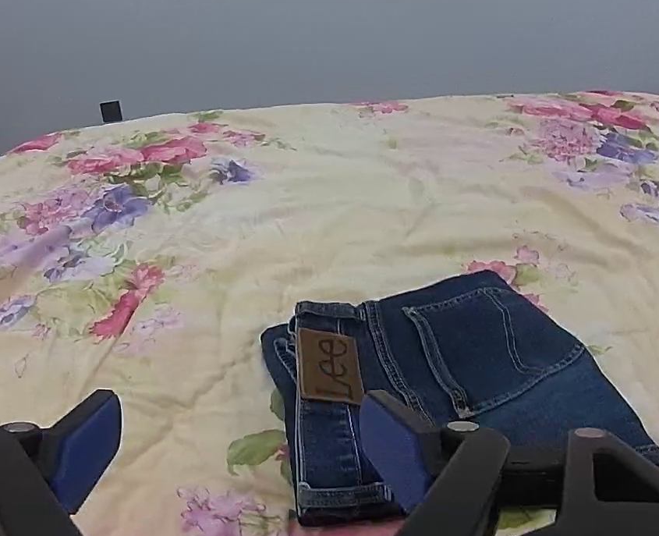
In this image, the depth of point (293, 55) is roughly 204.9 centimetres.
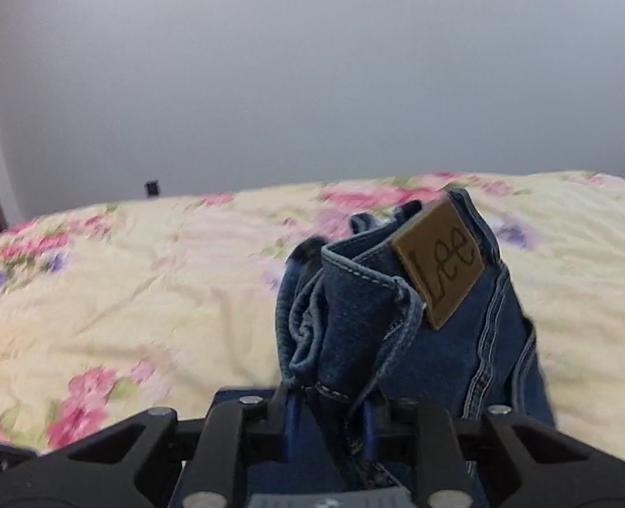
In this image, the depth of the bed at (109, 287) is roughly 60.5 centimetres.
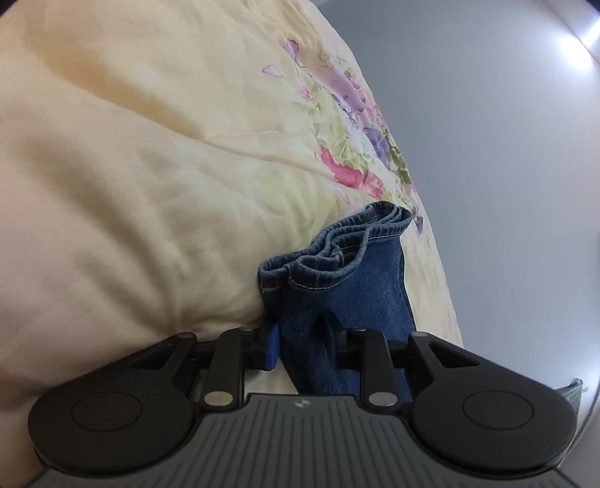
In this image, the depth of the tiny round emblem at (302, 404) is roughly 6.0 centimetres.
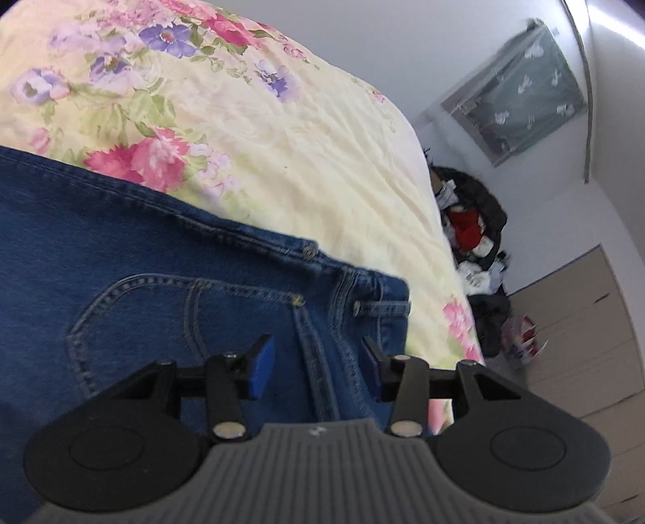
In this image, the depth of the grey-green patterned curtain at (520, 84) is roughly 138.5 centimetres.
